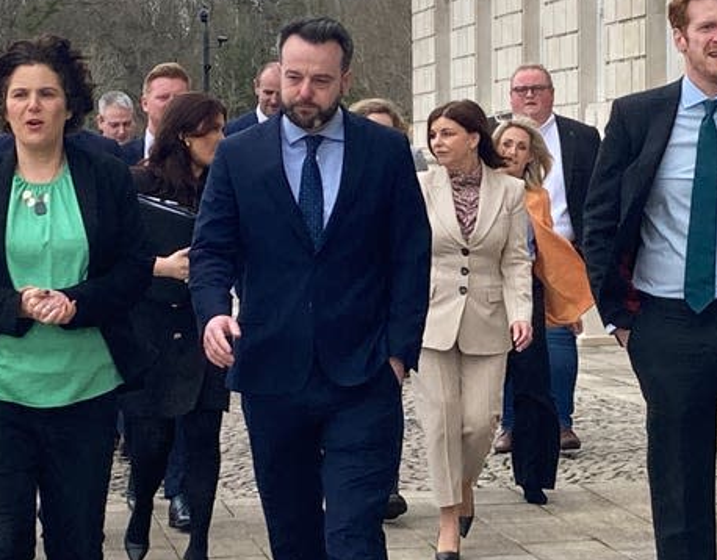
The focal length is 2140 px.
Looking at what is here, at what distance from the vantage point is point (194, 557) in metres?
7.70

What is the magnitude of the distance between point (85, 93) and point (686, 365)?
1844mm

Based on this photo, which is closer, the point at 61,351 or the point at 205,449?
the point at 61,351

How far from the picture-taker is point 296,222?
5663 millimetres

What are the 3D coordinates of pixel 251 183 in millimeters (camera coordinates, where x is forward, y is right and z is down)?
(5720, -286, -257)

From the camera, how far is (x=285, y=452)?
18.9 feet

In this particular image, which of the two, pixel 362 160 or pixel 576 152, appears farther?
pixel 576 152

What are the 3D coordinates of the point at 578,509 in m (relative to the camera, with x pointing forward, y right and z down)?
(9.32, 0.96, 1.00)

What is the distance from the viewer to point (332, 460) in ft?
18.6

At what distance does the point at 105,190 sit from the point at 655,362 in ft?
5.33

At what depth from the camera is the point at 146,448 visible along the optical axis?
8.14 meters

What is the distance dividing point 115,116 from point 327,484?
6602 mm

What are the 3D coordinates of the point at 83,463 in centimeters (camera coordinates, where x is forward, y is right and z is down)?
(567, -73, 49)

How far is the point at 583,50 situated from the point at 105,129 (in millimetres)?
12994

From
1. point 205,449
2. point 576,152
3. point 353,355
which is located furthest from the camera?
point 576,152

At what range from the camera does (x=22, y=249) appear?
5666 millimetres

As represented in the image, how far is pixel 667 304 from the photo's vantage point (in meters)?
6.04

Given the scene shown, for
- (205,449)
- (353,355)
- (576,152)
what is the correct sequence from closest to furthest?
(353,355) < (205,449) < (576,152)

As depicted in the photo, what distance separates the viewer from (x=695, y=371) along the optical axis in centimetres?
602

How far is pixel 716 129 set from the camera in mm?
6017

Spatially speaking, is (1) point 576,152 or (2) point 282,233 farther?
(1) point 576,152

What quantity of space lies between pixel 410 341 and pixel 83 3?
54186 mm

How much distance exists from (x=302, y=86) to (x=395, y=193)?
0.38 meters
